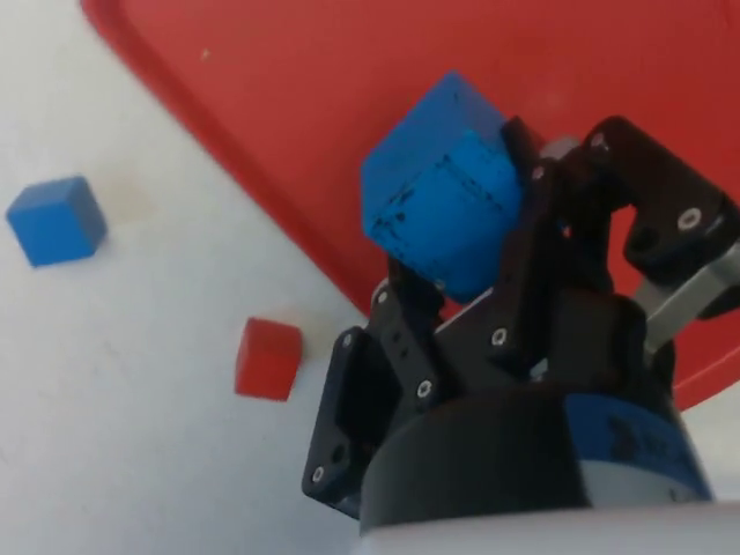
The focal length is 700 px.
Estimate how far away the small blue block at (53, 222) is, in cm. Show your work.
True span ≈ 3.8 cm
Edge pixels: (15, 231), (101, 212)
Apparent span = √((101 − 15)² + (231 − 212)²) = 88 px
Distance = focal length × true span / apparent span = 700 × 3.8 / 88 = 30.2 cm
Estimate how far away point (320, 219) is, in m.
0.35
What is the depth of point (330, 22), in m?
0.30
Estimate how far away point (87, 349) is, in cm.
37.5
